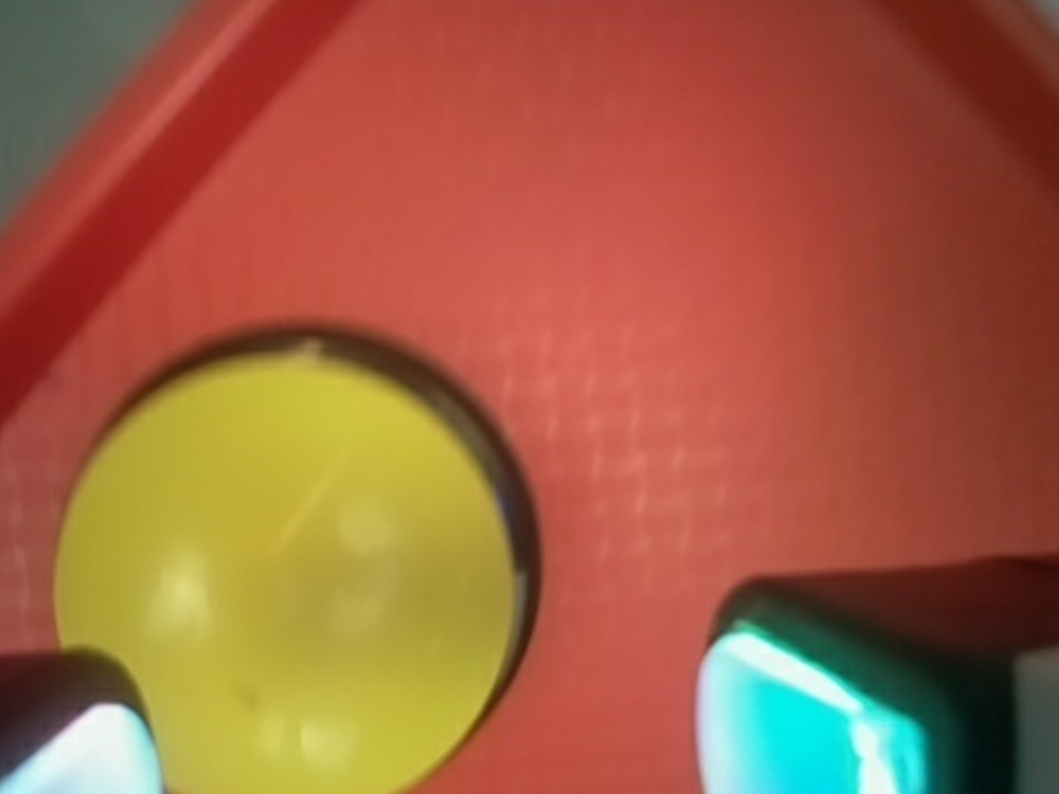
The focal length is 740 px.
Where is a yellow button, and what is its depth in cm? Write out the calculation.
Pixel: (290, 588)
Opposite edges: (164, 379), (441, 763)
Span in pixels = sqrt((441 - 164)**2 + (763 - 379)**2) = 473 px
True span ~ 7.3 cm
Distance = focal length * true span / span in pixels = 740 * 7.3 / 473 = 11.4 cm
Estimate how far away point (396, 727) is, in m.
0.111
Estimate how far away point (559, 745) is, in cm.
14.7
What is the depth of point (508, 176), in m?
0.146
